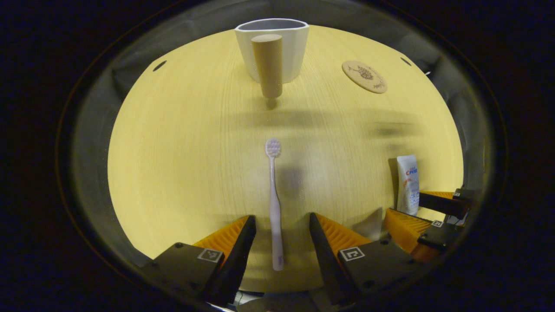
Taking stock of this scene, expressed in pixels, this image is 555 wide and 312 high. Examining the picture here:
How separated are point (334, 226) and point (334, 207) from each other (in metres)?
0.036

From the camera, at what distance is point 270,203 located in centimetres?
13.7

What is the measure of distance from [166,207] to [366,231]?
11.07 inches

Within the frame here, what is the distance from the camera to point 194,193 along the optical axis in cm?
14.2

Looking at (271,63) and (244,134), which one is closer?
(271,63)

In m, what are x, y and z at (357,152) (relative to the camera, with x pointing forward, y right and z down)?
(0.149, 0.098, -0.007)

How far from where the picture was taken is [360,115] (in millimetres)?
157

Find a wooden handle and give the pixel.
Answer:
(267,64)

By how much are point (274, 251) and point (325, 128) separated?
0.174 meters

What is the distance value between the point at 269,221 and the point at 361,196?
0.114 meters

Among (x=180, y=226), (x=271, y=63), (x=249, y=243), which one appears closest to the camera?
(x=271, y=63)

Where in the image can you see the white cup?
[272, 48]

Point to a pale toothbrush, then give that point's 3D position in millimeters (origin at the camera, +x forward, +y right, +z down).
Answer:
(274, 204), at (136, -4, 56)

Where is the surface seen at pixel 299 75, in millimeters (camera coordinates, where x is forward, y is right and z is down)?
(172, 33, -140)

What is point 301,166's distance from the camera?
0.147 meters

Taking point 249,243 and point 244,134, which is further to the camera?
point 244,134

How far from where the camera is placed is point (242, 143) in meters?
0.152

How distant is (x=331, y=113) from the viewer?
0.519 ft

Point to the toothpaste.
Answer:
(408,184)

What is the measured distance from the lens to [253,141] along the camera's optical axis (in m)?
0.153

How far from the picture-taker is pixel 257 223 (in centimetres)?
13.6

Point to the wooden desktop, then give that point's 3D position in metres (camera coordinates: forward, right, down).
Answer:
(182, 143), at (0.153, -0.129, -0.022)

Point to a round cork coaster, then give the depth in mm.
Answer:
(364, 76), 169 mm
